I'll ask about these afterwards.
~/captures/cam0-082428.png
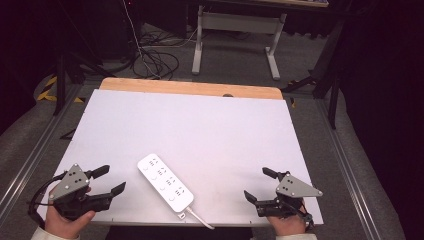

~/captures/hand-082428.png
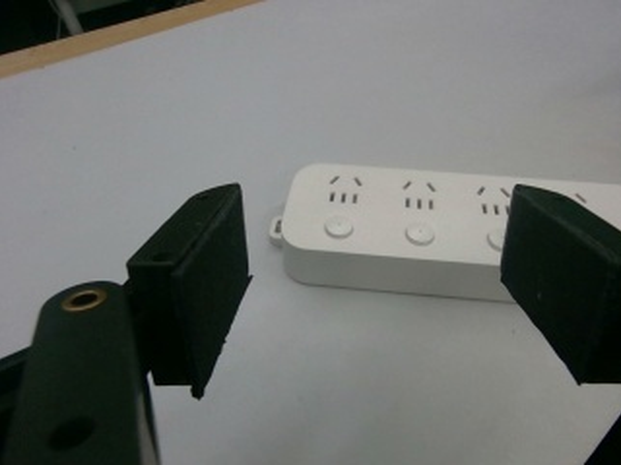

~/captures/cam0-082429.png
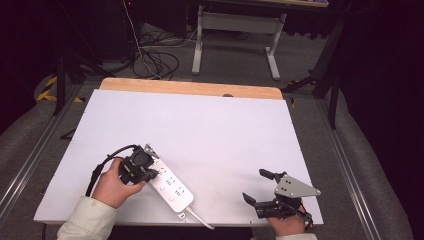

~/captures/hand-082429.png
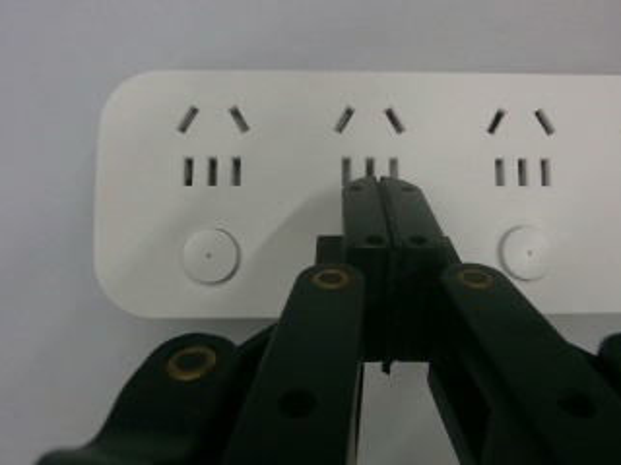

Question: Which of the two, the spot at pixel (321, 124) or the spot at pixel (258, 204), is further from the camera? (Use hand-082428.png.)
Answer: the spot at pixel (321, 124)

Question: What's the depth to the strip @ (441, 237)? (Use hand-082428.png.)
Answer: approx. 21.5 cm

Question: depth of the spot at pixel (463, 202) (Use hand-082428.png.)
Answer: approx. 23.0 cm

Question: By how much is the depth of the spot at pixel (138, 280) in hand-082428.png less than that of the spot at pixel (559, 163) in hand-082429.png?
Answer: 3.6 cm

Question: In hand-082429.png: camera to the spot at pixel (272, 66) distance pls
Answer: approx. 15.0 cm

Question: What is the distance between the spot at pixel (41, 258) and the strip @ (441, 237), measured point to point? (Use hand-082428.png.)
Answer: approx. 23.3 cm

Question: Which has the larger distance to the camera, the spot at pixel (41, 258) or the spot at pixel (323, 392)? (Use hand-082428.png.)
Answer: the spot at pixel (41, 258)

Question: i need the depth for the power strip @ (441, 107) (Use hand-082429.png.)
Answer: approx. 11.4 cm

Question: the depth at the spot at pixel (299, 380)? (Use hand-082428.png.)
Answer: approx. 20.1 cm

